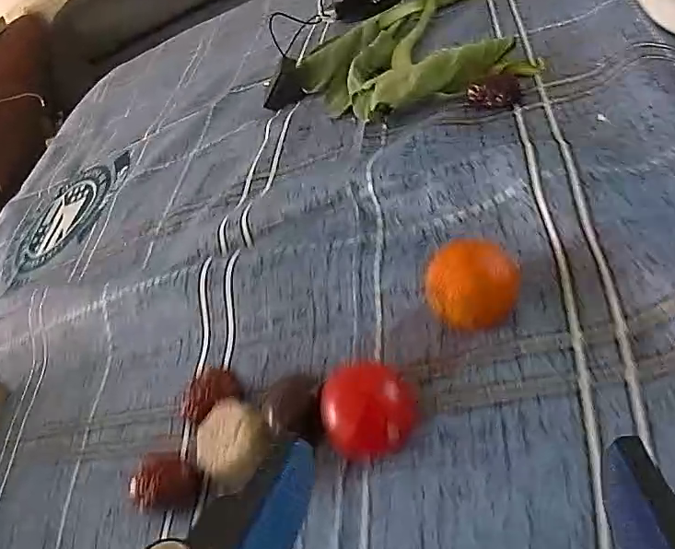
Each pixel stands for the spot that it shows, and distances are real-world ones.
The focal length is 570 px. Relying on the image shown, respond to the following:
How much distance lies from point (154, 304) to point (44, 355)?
4.36 inches

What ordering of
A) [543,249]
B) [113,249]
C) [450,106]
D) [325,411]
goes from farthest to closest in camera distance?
[113,249], [450,106], [543,249], [325,411]

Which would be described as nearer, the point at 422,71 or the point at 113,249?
the point at 422,71

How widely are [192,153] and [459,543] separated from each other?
0.332 meters

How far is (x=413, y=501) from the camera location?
0.159m

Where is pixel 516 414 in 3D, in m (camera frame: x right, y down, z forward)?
(0.053, 0.043, 0.161)

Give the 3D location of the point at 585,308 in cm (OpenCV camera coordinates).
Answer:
(8.0, 1.1, 17.2)

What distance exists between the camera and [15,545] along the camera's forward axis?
0.753 feet

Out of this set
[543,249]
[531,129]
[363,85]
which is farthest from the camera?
[363,85]

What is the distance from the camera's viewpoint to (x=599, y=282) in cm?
17.3

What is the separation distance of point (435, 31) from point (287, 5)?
256 millimetres

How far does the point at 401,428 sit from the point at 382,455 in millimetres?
15

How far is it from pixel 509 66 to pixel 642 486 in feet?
0.817

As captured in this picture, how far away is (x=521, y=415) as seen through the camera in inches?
6.32

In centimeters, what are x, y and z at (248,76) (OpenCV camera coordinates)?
(-7.9, -16.3, 44.9)

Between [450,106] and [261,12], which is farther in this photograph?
[261,12]

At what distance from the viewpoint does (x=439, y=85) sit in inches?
11.21

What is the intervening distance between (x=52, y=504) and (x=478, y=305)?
8.71 inches

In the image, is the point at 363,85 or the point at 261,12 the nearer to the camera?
the point at 363,85

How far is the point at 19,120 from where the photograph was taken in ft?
5.054

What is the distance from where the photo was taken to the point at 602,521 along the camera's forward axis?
128 mm

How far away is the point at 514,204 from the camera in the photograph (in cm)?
21.1

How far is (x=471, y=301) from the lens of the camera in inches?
6.90
